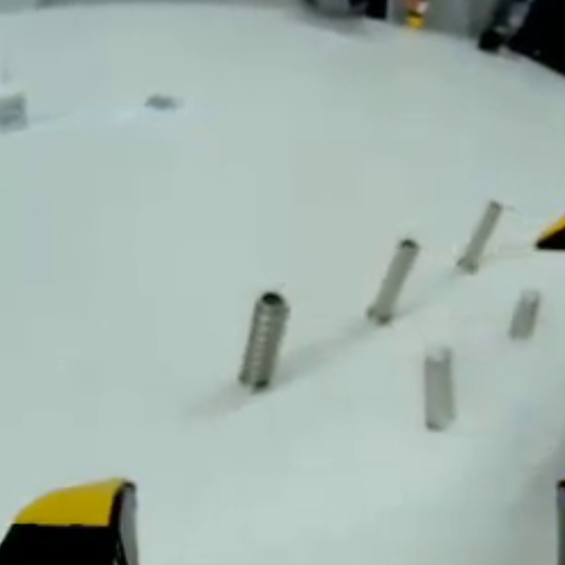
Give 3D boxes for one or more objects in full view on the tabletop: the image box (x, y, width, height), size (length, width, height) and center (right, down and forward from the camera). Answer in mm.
metal spring: [240, 293, 48, 98], [14, 14, 57], [-10, 31, 230] mm

